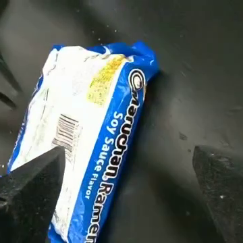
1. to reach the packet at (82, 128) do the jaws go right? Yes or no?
no
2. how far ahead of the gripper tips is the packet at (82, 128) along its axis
Roughly 0.026 meters ahead of the tips.
